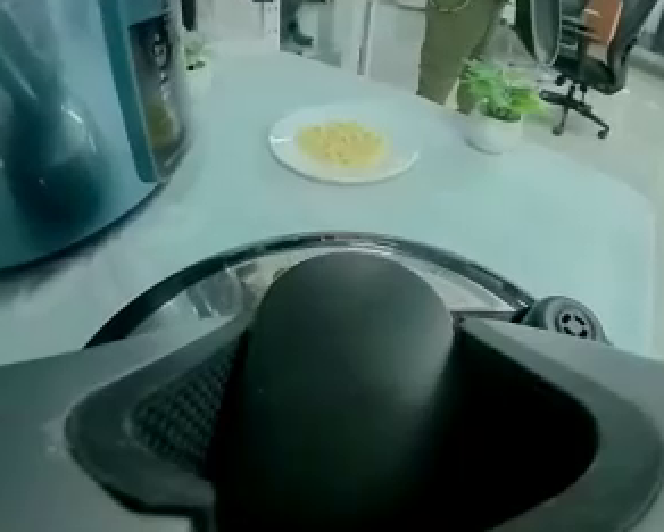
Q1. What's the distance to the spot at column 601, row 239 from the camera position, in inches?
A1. 9.7in

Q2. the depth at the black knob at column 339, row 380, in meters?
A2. 0.101m

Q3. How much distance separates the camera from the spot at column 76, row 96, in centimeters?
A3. 13.6cm

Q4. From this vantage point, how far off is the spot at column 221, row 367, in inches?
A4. 3.9in

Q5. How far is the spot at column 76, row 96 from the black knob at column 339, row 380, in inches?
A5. 6.9in

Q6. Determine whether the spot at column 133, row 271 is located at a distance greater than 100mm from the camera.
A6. yep

